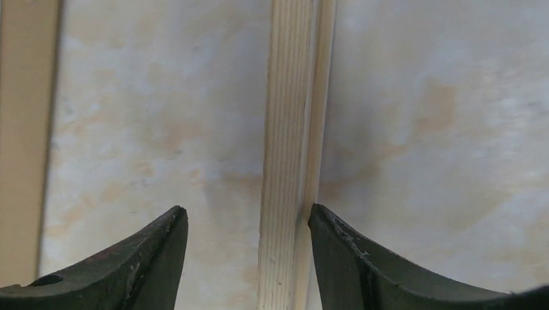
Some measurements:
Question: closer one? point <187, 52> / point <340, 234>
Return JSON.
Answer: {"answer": "point <340, 234>"}

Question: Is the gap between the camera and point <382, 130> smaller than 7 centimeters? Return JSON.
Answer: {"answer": false}

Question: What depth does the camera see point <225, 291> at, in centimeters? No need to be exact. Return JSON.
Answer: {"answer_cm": 18}

